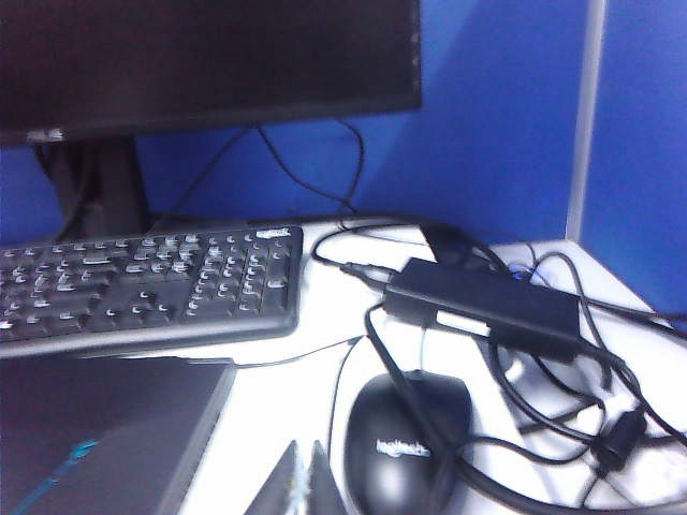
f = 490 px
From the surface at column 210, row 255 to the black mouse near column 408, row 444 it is 27 cm.
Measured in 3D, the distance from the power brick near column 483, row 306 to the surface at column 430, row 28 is 32 cm.
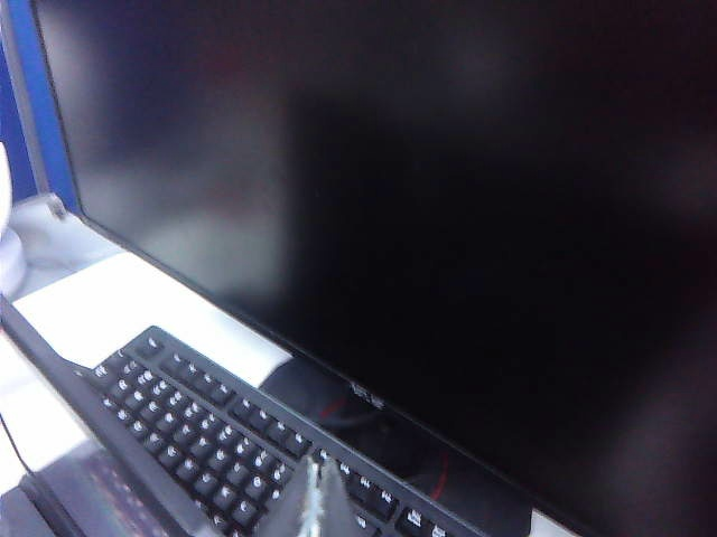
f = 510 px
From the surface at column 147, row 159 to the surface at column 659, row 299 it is 31 cm.
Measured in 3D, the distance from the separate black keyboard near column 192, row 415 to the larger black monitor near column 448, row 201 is 31 cm.
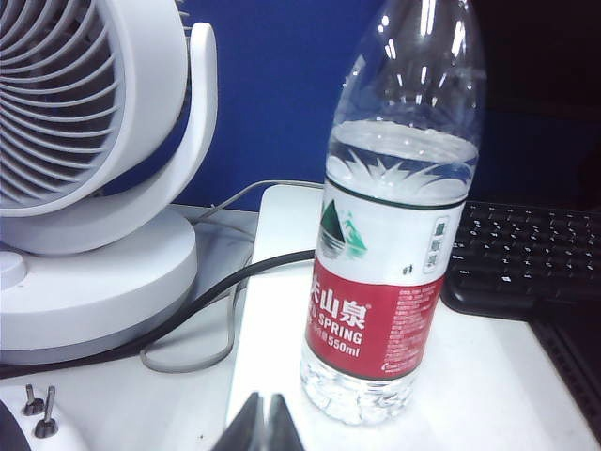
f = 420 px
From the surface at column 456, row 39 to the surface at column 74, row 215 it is 30 cm.
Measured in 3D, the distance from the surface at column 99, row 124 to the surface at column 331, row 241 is 17 cm.
